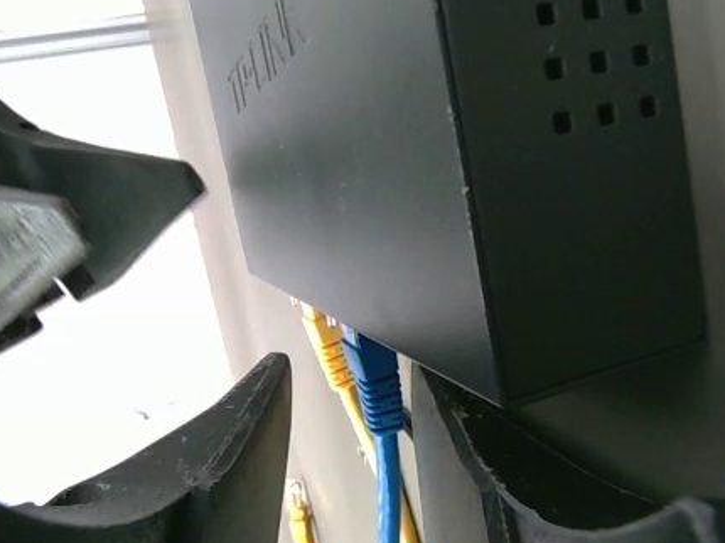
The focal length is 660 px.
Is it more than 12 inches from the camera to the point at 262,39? No
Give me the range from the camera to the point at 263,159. 6.2 inches
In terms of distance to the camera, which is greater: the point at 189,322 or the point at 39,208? The point at 189,322
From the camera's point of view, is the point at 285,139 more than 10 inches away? No
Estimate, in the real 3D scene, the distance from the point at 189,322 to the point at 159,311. 1.6 inches
